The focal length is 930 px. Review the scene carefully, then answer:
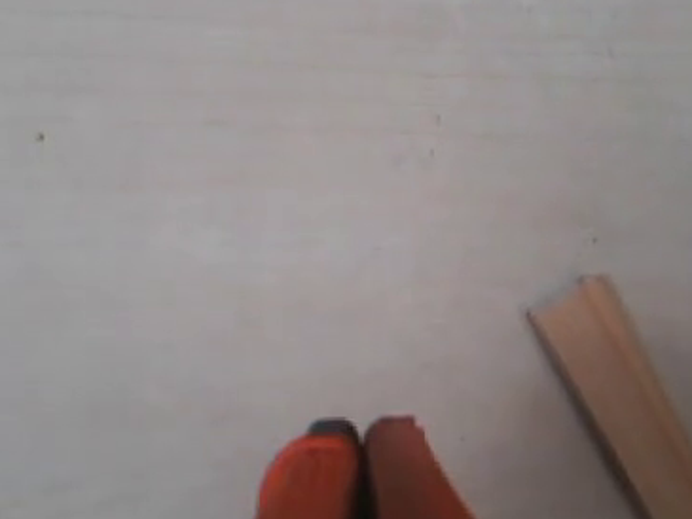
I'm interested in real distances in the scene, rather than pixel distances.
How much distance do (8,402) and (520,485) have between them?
0.116m

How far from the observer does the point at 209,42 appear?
19.7 cm

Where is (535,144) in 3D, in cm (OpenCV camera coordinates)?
(4.5, -2.7, 22.0)

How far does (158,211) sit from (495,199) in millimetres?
78

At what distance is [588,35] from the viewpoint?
8.76 inches

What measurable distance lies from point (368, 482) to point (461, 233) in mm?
122

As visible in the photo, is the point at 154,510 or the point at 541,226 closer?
the point at 154,510

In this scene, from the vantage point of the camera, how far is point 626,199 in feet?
0.744

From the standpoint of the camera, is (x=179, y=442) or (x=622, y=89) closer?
(x=179, y=442)

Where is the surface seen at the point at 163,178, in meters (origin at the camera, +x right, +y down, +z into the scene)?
(-0.038, -0.017, 0.195)

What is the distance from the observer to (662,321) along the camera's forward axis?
23.1cm

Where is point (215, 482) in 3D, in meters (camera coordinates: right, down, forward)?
(-0.028, 0.047, 0.201)

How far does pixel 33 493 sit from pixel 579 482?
124 mm

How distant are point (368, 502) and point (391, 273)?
4.48 inches

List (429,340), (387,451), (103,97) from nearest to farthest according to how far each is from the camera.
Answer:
(387,451)
(103,97)
(429,340)

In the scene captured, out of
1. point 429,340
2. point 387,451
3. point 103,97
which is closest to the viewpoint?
point 387,451

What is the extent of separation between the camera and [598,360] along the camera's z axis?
0.223 m

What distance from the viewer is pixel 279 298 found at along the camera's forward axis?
20.3cm

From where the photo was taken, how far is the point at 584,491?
0.226m

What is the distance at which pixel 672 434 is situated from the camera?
22.9cm

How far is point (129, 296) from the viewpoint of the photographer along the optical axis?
194mm

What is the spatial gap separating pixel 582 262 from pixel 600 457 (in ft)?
0.156

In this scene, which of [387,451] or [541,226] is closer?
[387,451]
